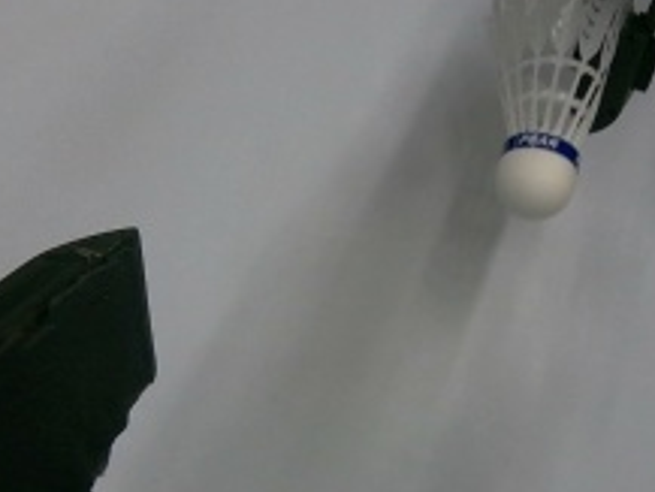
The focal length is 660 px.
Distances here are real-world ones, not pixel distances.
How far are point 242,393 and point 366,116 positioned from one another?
15.1 centimetres

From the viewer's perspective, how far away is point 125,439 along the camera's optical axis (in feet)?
0.869

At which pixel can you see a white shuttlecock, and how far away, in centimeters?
(547, 83), 20.5 centimeters

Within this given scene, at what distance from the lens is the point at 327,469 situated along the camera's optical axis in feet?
0.808

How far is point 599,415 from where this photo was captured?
0.240 metres

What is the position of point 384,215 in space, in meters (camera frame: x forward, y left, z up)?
(0.301, -0.027, 0.014)

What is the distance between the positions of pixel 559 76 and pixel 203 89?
211mm

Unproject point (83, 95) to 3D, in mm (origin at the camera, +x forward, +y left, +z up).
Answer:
(371, 130, 82)

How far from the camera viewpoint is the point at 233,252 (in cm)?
30.3

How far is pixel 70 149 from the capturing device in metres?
0.350

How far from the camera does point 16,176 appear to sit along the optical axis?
346mm

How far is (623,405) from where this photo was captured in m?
0.240

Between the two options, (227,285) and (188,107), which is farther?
(188,107)

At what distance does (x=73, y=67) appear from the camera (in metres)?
0.383

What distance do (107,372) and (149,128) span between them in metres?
0.287

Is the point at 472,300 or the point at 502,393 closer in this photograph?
the point at 502,393

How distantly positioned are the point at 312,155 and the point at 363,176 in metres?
0.029

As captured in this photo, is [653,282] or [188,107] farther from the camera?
[188,107]
